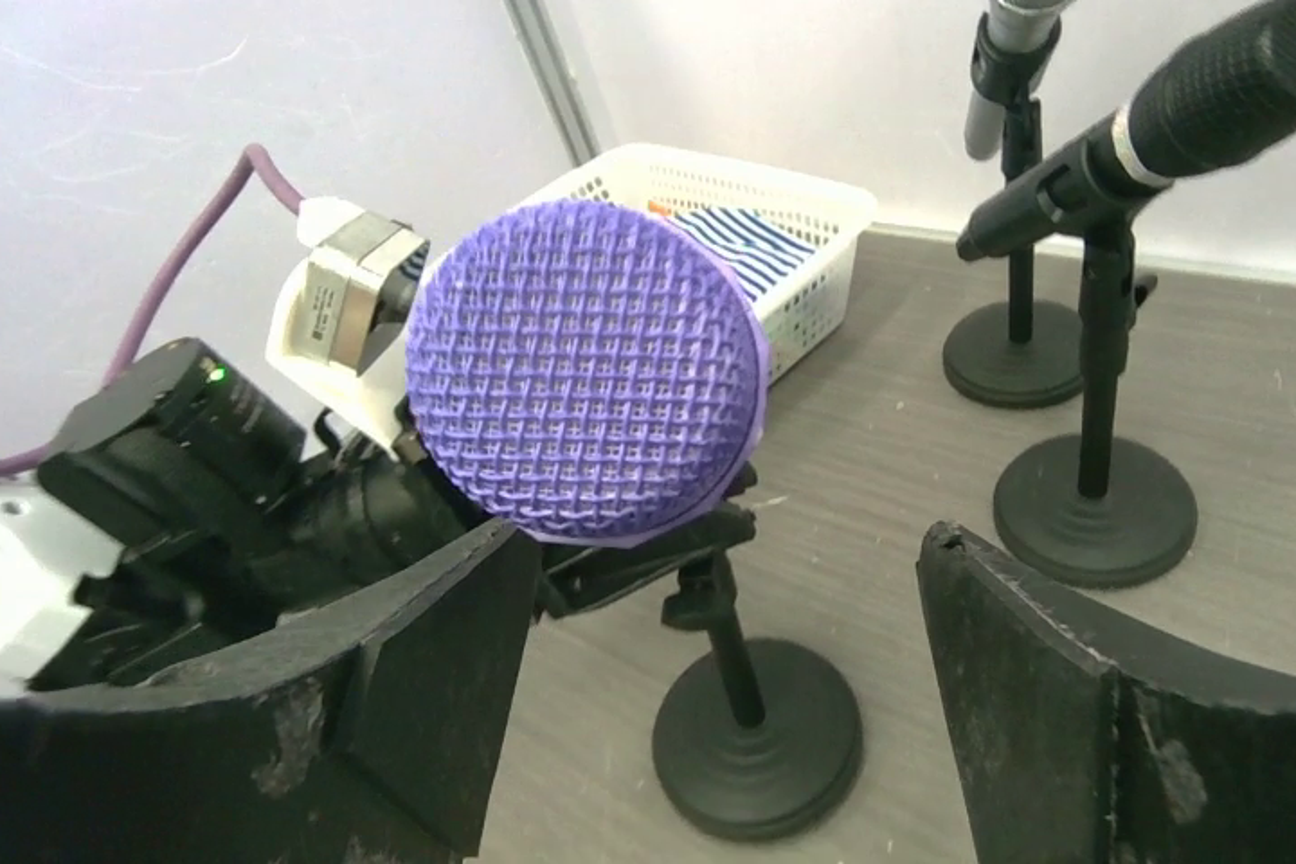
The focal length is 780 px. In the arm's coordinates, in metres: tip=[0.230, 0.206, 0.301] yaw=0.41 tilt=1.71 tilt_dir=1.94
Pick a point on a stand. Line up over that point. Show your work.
Stand: at (1091, 495)
Spot straight below the gripper: below the picture
Gap right in the picture ≈ 0.147 m
Gap up in the picture ≈ 0.214 m
Picture right, in the arm's axes = (cos(yaw), sin(yaw)) = (cos(0.41), sin(0.41)) = (0.917, 0.399)
Picture up, in the arm's axes = (-sin(yaw), cos(yaw)) = (-0.399, 0.917)
Move = gap right × picture right + gap up × picture up = 0.147 × (0.917, 0.399) + 0.214 × (-0.399, 0.917) = (0.049, 0.255) m
New position = tip + move = (0.230, 0.206) + (0.049, 0.255) = (0.279, 0.461) m
Length of the move = √(0.049² + 0.255²) = 0.260 m
Lined up before the move (within 0.02 m)? 0.260 ≥ 0.02, so no
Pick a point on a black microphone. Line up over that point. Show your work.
Black microphone: at (1262, 72)
Spot straight below the gripper: below the picture
Gap right in the picture ≈ 0.163 m
Gap up in the picture ≈ 0.141 m
Picture right, in the arm's axes = (cos(yaw), sin(yaw)) = (cos(0.41), sin(0.41)) = (0.917, 0.399)
Picture up, in the arm's axes = (-sin(yaw), cos(yaw)) = (-0.399, 0.917)
Move = gap right × picture right + gap up × picture up = 0.163 × (0.917, 0.399) + 0.141 × (-0.399, 0.917) = (0.093, 0.194) m
New position = tip + move = (0.230, 0.206) + (0.093, 0.194) = (0.323, 0.400) m
Length of the move = √(0.093² + 0.194²) = 0.215 m
Lined up before the move (within 0.02 m)? 0.215 ≥ 0.02, so no
